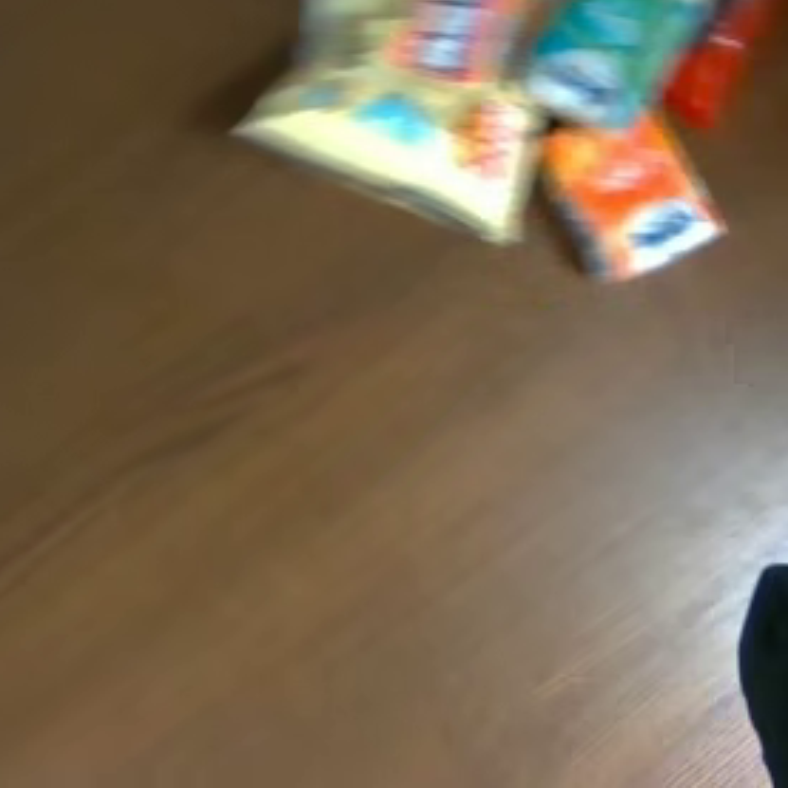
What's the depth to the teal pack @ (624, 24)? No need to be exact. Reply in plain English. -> Measured from the camera, the teal pack @ (624, 24) is 17 in away.
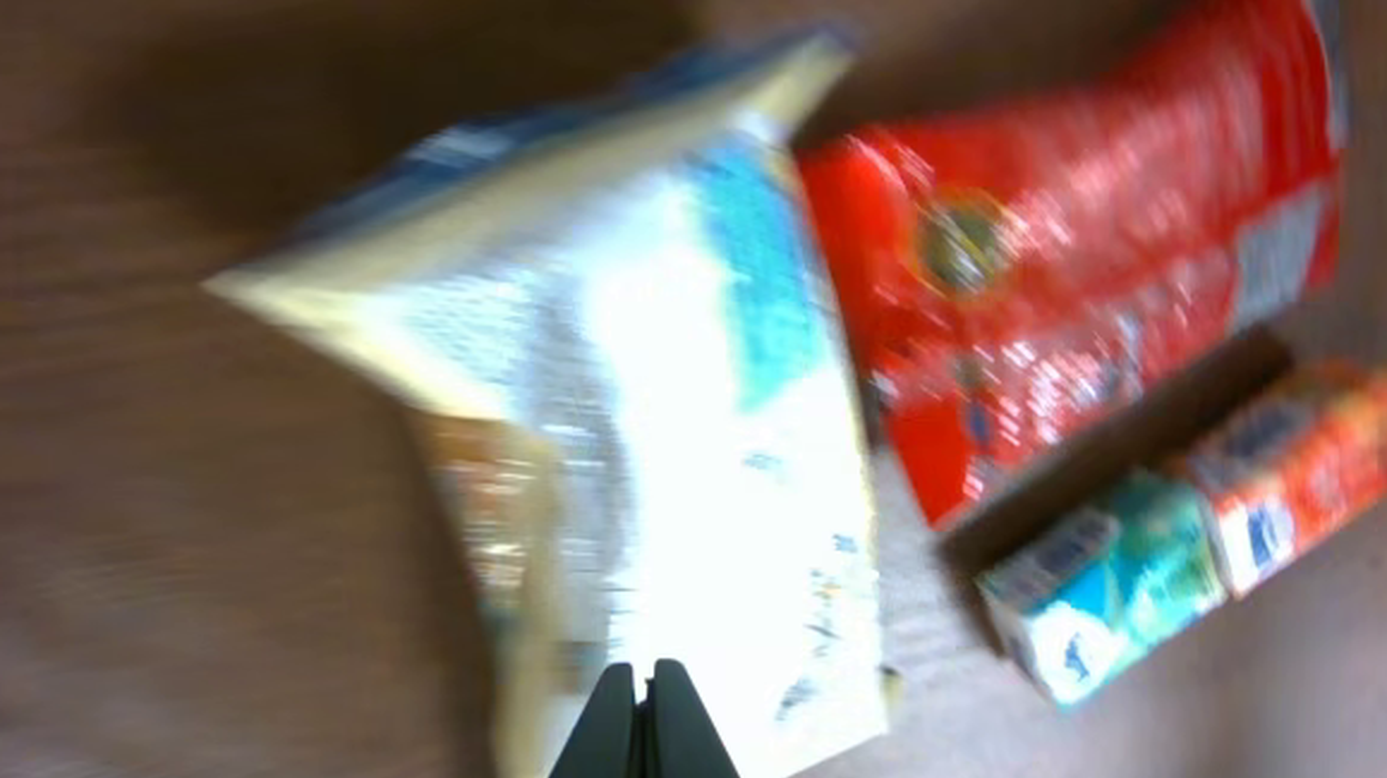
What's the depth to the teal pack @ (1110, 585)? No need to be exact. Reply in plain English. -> Measured from the camera, the teal pack @ (1110, 585) is 10 in away.
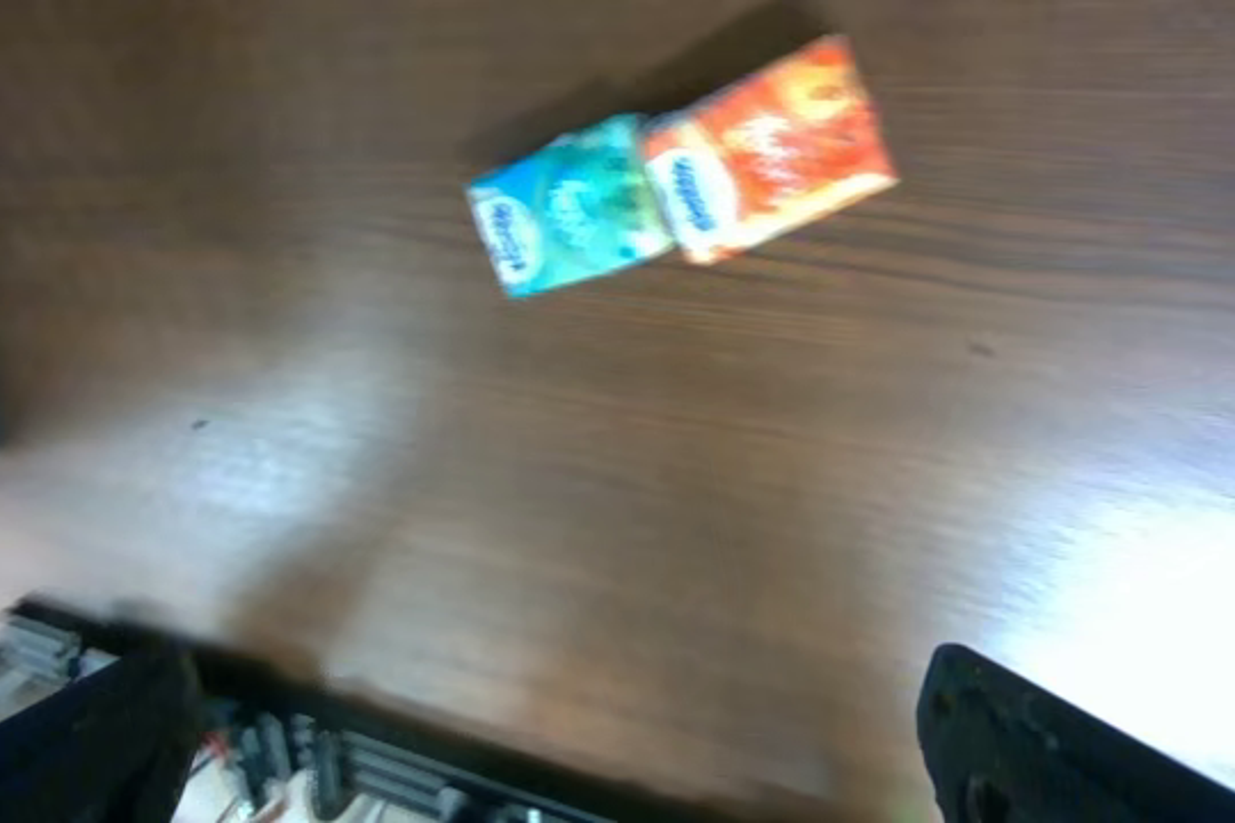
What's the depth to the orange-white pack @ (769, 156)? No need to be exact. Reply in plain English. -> Measured from the camera, the orange-white pack @ (769, 156) is 10 in away.
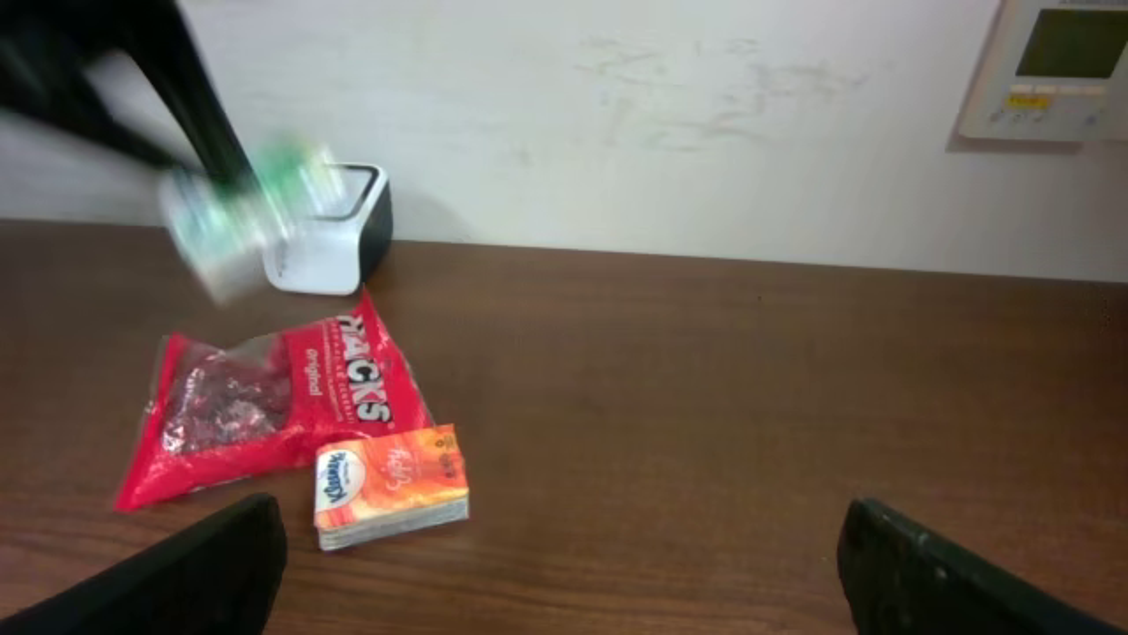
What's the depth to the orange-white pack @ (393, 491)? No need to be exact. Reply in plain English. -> Measured from the camera, the orange-white pack @ (393, 491) is 11 in away.
